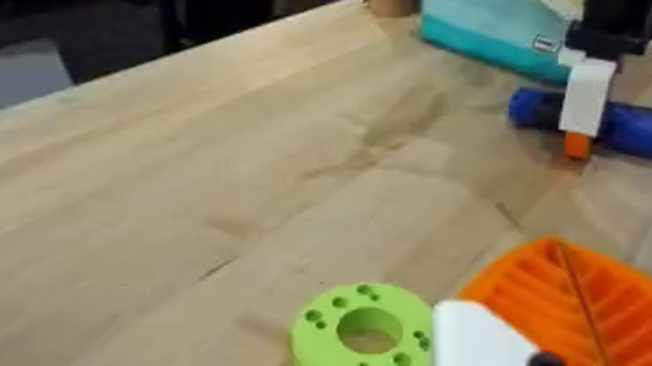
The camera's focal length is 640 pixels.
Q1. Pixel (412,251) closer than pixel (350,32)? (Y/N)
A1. Y

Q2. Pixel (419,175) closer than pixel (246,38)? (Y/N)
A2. Y

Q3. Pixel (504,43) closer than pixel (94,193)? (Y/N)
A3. N

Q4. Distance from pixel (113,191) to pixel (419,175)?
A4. Roughly 23.5 cm

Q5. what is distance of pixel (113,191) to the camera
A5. Roughly 50.2 cm

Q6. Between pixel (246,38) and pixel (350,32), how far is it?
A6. Roughly 12.2 cm

